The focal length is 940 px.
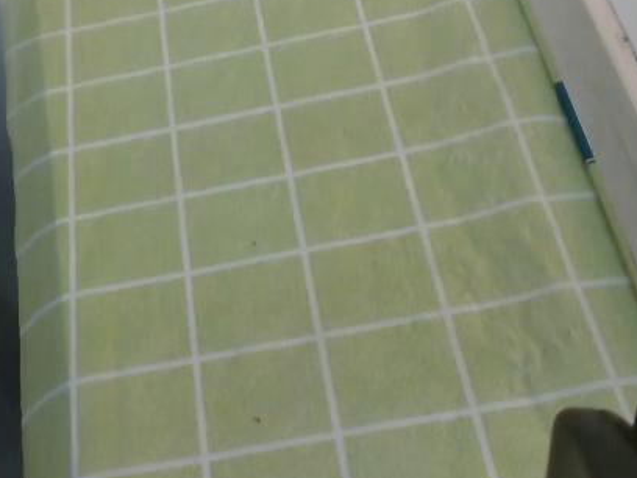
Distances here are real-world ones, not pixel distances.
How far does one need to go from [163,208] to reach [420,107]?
129mm

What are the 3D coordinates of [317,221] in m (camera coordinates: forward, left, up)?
(0.415, 0.000, 0.008)

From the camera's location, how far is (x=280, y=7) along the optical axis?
1.613 feet

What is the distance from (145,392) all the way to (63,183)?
120mm

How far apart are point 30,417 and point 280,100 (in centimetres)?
18.8

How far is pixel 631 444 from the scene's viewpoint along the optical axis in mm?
101

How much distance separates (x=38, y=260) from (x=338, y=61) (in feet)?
0.570

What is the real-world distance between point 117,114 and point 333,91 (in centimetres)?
10.6

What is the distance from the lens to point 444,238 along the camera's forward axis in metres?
0.406

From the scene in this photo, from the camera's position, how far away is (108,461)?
14.14 inches

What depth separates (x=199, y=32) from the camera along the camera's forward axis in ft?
1.596

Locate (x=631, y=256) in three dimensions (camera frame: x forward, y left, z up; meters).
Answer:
(0.391, -0.125, -0.007)

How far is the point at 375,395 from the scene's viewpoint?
36.8 cm

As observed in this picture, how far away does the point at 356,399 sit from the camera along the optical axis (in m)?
0.368

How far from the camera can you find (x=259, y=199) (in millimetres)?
425

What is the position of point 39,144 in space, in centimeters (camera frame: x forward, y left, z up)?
(45.6, 13.7, 4.7)

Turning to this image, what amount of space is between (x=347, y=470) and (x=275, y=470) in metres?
0.027

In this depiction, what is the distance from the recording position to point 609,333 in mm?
375
